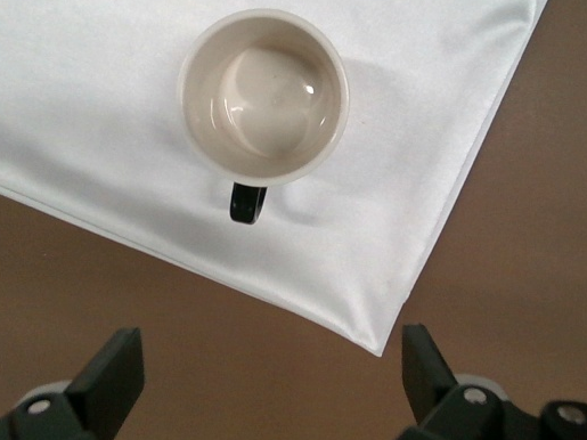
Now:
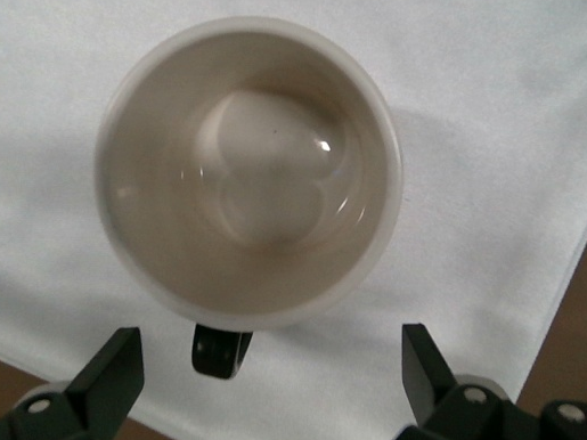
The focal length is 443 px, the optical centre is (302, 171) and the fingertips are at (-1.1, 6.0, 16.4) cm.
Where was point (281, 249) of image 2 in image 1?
[280, 155]
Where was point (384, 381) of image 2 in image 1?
[346, 241]
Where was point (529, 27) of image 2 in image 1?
[445, 6]
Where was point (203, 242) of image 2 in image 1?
[230, 148]
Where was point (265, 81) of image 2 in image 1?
[267, 42]
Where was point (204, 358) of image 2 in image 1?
[237, 211]
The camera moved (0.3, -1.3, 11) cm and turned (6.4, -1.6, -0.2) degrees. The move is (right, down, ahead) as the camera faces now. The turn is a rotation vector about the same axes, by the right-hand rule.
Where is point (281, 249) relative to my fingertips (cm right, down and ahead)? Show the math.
In image 1: (280, 155)
Lens distortion: small
With the camera's turn undone = (280, 155) rotated by (-6.4, 1.6, 0.2) degrees = (292, 204)
Shift in y = 204 - 249 = -45 px
Pixels from centre = 204 - 171 = 33 px
Depth = (focal length * move down - pixels from centre * move ahead) / shift = (443 * (-1.3) - 33 * 11) / (-45) = (-575.9 - 363) / (-45) = -938.9 / (-45) = 20.9 cm
Right of the camera = (x - centre x) * depth / focal length = (281 - 302) * 20.9 / 443 = -1.0 cm
Down from the camera = (y - centre y) * depth / focal length = (249 - 171) * 20.9 / 443 = 3.7 cm
Offset = (right, down, depth) - fingertips = (-1.0, 3.7, 20.9) - (-1.1, 6.0, 16.4) = (0.1, -2.3, 4.5) cm
Would the fingertips close on that exact spot? no
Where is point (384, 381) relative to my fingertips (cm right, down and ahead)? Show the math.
In image 1: (346, 241)
Lens distortion: small
With the camera's turn undone = (346, 241) rotated by (-6.4, 1.6, 0.2) degrees = (359, 293)
Shift in y = 293 - 381 = -88 px
Pixels from centre = 293 - 171 = 122 px
Depth = (focal length * move down - pixels from centre * move ahead) / shift = (443 * (-1.3) - 122 * 11) / (-88) = (-575.9 - 1342) / (-88) = -1917.9 / (-88) = 21.8 cm
Right of the camera = (x - centre x) * depth / focal length = (384 - 302) * 21.8 / 443 = 4.0 cm
Down from the camera = (y - centre y) * depth / focal length = (381 - 171) * 21.8 / 443 = 10.3 cm
Offset = (right, down, depth) - fingertips = (4.0, 10.3, 21.8) - (-1.1, 6.0, 16.4) = (5.1, 4.3, 5.4) cm
Would the fingertips close on that exact spot? no
